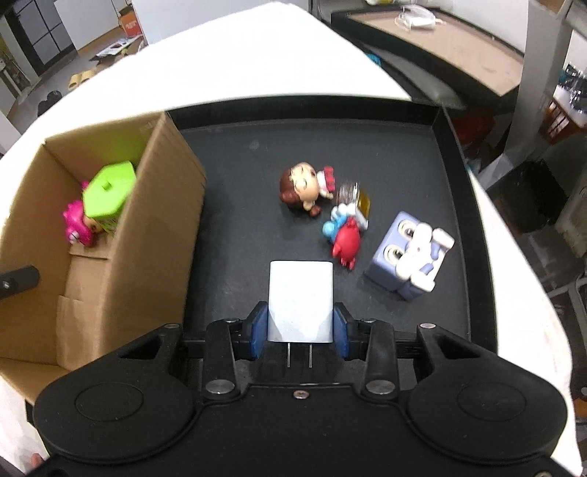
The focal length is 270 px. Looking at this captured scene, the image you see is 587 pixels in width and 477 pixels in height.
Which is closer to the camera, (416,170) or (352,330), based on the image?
(352,330)

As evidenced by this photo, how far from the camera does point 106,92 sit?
0.333m

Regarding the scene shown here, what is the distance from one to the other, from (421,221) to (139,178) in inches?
8.29

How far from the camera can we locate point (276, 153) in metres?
0.245

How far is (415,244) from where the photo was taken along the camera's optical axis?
0.169m

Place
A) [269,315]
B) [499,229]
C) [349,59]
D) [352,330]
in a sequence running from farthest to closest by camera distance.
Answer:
[349,59] > [499,229] > [269,315] > [352,330]

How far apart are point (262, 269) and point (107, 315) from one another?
0.405 feet

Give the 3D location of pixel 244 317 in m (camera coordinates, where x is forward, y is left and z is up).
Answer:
(0.194, 0.042, -0.056)

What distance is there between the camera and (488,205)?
218mm

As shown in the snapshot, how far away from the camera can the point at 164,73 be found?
33.0 centimetres

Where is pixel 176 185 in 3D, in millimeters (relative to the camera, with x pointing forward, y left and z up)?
(161, 81, 37)

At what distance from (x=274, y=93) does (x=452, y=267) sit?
26.6cm

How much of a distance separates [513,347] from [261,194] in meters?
0.260

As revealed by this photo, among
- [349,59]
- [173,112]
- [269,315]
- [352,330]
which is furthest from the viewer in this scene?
[349,59]

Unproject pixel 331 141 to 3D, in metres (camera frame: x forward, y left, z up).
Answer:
(0.248, -0.028, 0.097)

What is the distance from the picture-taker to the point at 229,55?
0.332 m

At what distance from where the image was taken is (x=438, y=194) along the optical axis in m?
0.226

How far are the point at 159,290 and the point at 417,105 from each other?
10.75 inches

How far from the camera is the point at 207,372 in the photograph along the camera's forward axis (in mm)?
62

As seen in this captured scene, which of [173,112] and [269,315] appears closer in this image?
[269,315]

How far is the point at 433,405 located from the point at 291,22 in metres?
0.532

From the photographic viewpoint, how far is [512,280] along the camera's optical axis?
0.188m

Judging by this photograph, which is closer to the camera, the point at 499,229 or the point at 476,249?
the point at 476,249
